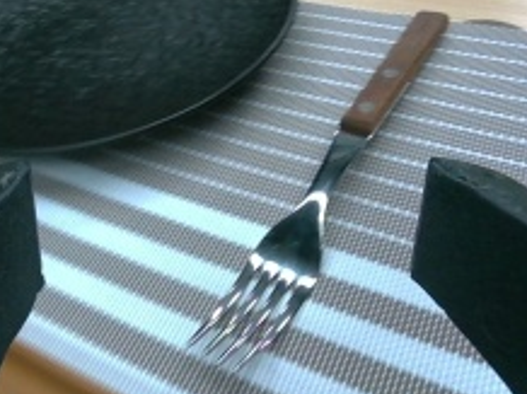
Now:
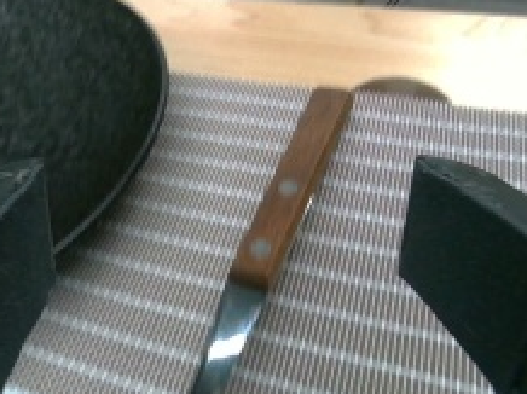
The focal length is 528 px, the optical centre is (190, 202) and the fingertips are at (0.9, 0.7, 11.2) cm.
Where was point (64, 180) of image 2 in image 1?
[211, 62]
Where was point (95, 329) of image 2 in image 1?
[227, 162]
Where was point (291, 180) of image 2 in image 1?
[393, 68]
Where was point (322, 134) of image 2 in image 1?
[421, 40]
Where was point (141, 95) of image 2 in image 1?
[275, 6]
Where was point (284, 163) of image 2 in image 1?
[387, 59]
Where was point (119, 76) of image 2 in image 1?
out of view
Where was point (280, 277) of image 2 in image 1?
[376, 137]
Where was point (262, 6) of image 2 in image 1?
out of view
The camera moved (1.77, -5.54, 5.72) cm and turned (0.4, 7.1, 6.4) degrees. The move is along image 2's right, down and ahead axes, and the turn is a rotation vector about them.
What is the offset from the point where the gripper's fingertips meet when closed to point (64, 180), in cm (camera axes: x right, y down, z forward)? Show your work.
Same point in image 1: (211, 62)
Lens distortion: small
With the camera's turn undone = (211, 62) rotated by (-0.4, -7.1, -6.4) degrees = (130, 67)
Parallax in y = 67 - 180 = -113 px
Pixels from centre = 67 - 202 = -135 px
Depth = (focal length * move down - pixels from centre * move ahead) / parallax = (528 * (-5.54) - (-135) * 5.72) / (-113) = (-2925.12 - (-772.2)) / (-113) = -2152.92 / (-113) = 19.1 cm
Right of the camera = (x - centre x) * depth / focal length = (64 - 190) * 19.1 / 528 = -4.6 cm
Down from the camera = (y - centre y) * depth / focal length = (180 - 202) * 19.1 / 528 = -0.8 cm
Offset = (right, down, depth) - fingertips = (-4.6, -0.8, 19.1) - (0.9, 0.7, 11.2) = (-5.5, -1.5, 7.9) cm
Would the fingertips close on that exact spot? no
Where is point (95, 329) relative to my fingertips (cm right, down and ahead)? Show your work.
Same point in image 1: (227, 162)
Lens distortion: small
With the camera's turn undone = (227, 162) rotated by (-0.4, -7.1, -6.4) degrees = (157, 166)
Parallax in y = 166 - 329 = -163 px
Pixels from centre = 166 - 202 = -36 px
Depth = (focal length * move down - pixels from centre * move ahead) / parallax = (528 * (-5.54) - (-36) * 5.72) / (-163) = (-2925.12 - (-205.92)) / (-163) = -2719.2 / (-163) = 16.7 cm
Right of the camera = (x - centre x) * depth / focal length = (95 - 190) * 16.7 / 528 = -3.0 cm
Down from the camera = (y - centre y) * depth / focal length = (329 - 202) * 16.7 / 528 = 4.0 cm
Offset = (right, down, depth) - fingertips = (-3.0, 4.0, 16.7) - (0.9, 0.7, 11.2) = (-3.9, 3.3, 5.5) cm
Would the fingertips close on that exact spot? no
